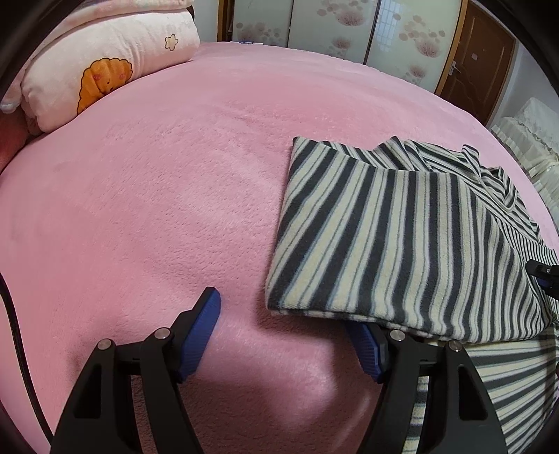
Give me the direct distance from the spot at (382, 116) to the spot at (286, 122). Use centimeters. About 18.2 centimeters.
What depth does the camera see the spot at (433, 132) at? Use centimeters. About 29.4 centimeters.
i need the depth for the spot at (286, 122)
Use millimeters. About 211 millimeters.
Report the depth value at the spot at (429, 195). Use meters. About 0.126 meters.
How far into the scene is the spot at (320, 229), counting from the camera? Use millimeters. About 112 millimeters.
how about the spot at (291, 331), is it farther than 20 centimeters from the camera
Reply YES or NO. NO.
